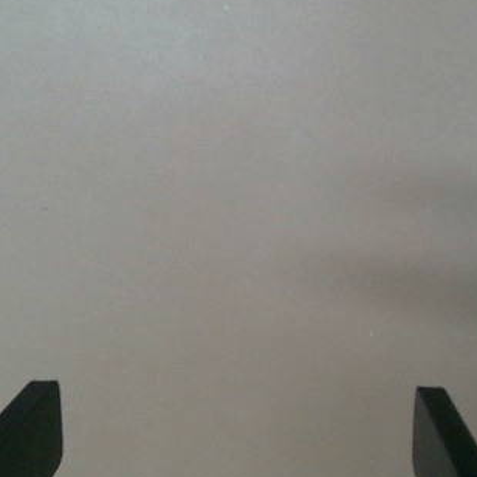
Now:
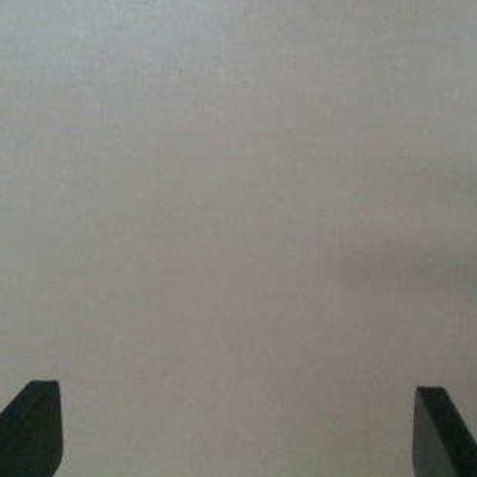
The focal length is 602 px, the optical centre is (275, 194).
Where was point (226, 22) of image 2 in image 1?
[306, 86]
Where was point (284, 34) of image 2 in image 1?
[365, 104]
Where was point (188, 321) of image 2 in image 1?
[235, 391]
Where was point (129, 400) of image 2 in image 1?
[165, 466]
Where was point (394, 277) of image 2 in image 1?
[458, 366]
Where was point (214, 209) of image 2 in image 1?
[274, 278]
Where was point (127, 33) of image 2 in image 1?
[201, 89]
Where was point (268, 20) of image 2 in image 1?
[350, 88]
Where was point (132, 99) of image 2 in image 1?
[199, 158]
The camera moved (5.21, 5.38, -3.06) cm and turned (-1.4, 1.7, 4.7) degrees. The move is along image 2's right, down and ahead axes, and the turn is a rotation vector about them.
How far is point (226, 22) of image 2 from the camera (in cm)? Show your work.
In image 1: (306, 86)
Lens distortion: small
Corrected for the turn = (306, 86) rotated by (1.4, -1.7, -4.7) degrees = (279, 69)
Disparity in x = 279 - 226 = 53 px
Pixels from centre = 279 - 275 = 4 px
Depth = (focal length × move right - pixels from centre × move ahead) / disparity = (602 × 5.21 - 4 × (-3.06)) / 53 = (3136.42 - (-12.24)) / 53 = 3148.66 / 53 = 59.4 cm
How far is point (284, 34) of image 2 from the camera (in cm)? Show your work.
In image 1: (365, 104)
Lens distortion: small
Corrected for the turn = (365, 104) rotated by (1.4, -1.7, -4.7) degrees = (339, 83)
Disparity in x = 339 - 284 = 55 px
Pixels from centre = 339 - 275 = 64 px
Depth = (focal length × move right - pixels from centre × move ahead) / disparity = (602 × 5.21 - 64 × (-3.06)) / 55 = (3136.42 - (-195.84)) / 55 = 3332.26 / 55 = 60.6 cm
